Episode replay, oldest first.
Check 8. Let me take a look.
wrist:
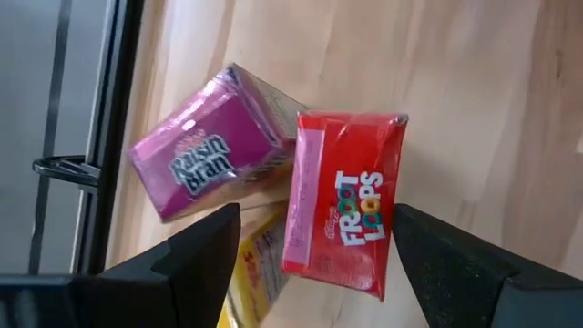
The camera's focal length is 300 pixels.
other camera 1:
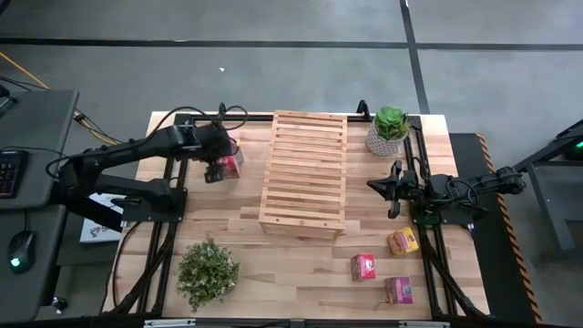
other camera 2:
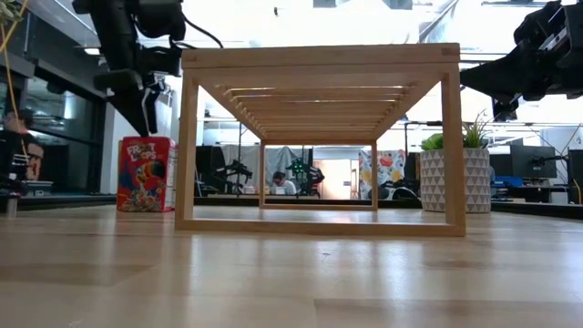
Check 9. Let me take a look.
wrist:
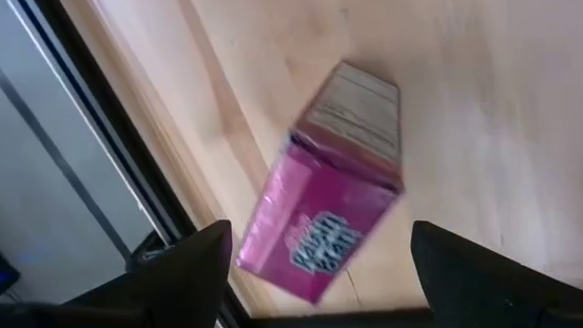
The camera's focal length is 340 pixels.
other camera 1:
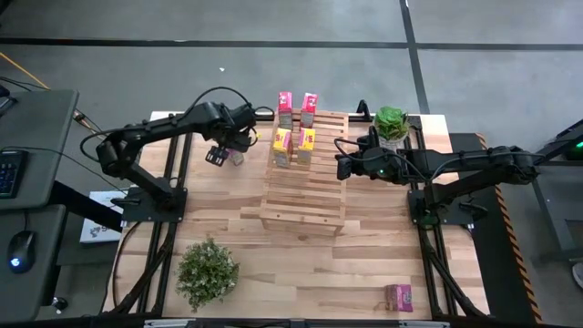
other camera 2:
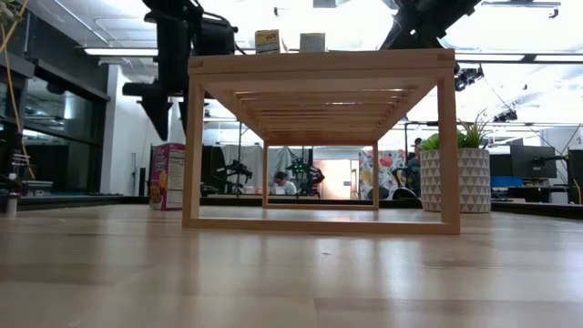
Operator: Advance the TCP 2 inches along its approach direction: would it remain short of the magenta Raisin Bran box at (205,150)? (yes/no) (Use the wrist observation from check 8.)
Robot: No.
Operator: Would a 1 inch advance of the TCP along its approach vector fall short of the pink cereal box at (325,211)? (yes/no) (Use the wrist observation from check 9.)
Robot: No.
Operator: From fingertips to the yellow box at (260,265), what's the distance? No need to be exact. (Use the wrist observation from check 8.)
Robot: I estimate 2 inches.
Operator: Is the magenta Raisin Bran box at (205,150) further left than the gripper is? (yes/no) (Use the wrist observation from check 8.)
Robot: Yes.
